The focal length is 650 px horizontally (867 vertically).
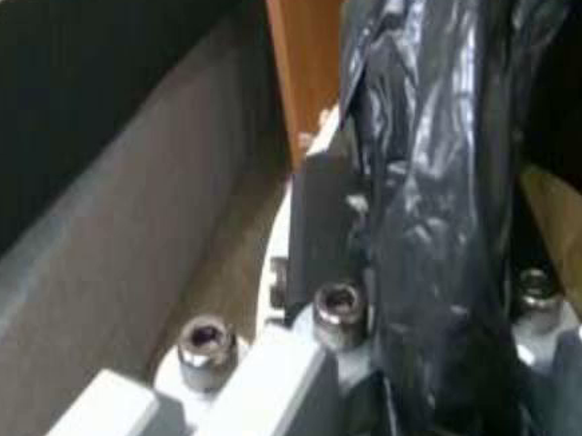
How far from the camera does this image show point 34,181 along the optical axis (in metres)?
0.421

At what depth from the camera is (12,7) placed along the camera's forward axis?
358mm

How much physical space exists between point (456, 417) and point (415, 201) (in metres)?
0.024

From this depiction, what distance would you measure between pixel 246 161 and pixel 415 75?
1.936 ft

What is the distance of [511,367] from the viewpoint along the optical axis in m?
0.091

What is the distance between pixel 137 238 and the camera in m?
0.528

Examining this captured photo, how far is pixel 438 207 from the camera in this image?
84mm

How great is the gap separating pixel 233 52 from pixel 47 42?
0.746 feet

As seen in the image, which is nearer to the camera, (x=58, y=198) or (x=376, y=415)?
(x=376, y=415)

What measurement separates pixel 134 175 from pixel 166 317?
0.125m

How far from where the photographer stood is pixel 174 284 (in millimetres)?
593

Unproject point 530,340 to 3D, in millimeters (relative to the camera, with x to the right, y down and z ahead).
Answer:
(35, 13, 94)

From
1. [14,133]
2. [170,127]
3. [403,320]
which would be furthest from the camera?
[170,127]

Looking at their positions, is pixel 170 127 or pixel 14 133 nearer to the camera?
pixel 14 133

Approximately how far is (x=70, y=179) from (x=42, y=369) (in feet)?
0.329

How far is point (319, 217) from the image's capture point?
115 millimetres

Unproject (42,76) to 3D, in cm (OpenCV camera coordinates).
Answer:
(-15.1, -6.5, 39.6)

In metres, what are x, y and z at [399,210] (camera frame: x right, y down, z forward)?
(0.015, -0.001, 0.088)

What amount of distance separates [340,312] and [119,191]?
1.380 feet

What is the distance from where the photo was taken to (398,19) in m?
0.090

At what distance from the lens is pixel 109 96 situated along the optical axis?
17.87 inches

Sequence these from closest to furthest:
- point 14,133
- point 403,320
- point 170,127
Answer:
point 403,320 < point 14,133 < point 170,127

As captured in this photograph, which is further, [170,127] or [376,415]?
[170,127]
